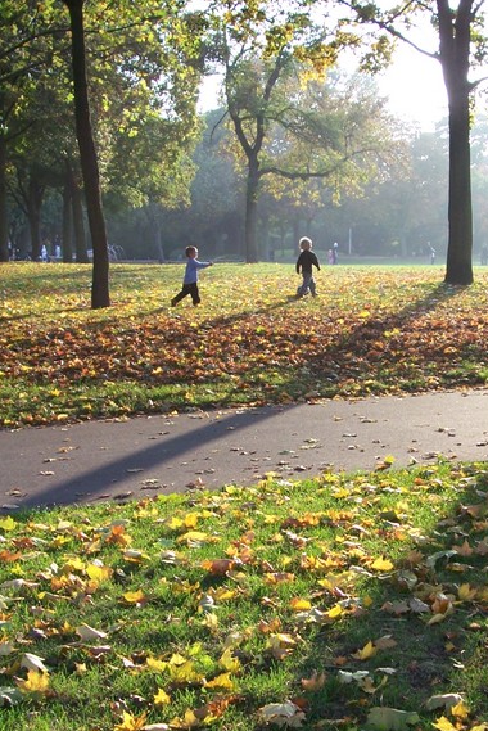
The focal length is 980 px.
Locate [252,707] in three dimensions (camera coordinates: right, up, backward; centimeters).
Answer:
(3, -138, -392)

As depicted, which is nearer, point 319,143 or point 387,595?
point 387,595

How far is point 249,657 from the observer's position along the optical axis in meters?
4.38

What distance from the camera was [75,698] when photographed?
160 inches

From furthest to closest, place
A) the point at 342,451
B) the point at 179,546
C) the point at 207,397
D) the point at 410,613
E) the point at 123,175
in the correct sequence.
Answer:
1. the point at 123,175
2. the point at 207,397
3. the point at 342,451
4. the point at 179,546
5. the point at 410,613

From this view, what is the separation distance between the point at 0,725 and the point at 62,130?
3787 centimetres

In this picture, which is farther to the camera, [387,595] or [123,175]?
[123,175]

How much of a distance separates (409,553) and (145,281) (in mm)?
23526

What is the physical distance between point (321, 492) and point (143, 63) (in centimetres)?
3060

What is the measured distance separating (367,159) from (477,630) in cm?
5048

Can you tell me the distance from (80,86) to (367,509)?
1523 centimetres

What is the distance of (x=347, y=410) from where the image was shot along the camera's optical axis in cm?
1063

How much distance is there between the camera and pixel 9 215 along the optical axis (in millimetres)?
80431

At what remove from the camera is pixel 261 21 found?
19201 millimetres

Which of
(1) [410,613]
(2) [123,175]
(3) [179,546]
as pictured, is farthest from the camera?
(2) [123,175]

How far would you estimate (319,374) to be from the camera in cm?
1265

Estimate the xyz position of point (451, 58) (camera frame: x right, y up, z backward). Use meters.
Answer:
(5.03, 7.42, -23.87)

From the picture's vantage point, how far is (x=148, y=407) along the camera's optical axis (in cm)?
1097

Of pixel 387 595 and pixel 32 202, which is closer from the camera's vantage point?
pixel 387 595

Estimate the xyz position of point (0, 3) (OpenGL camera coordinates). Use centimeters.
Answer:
(-550, 821, -2325)

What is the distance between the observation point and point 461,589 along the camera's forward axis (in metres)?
4.94

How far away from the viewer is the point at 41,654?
14.8 feet

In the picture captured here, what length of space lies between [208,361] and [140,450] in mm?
4398
